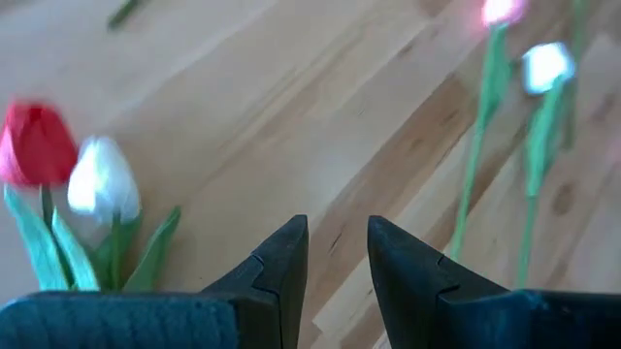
Q: If the picture were mirrored vertically, on which side of the red tulip at [37, 144] would the leaf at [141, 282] show up, left or right?
A: Right
Q: Moving the center of a region of interest from the leaf over to the red tulip at [37, 144], is the horizontal move to the left or right?
A: Left
Q: Which is safer from a crop that removes the top part of the photo, the white tulip at [102, 193] or the leaf?
A: The leaf
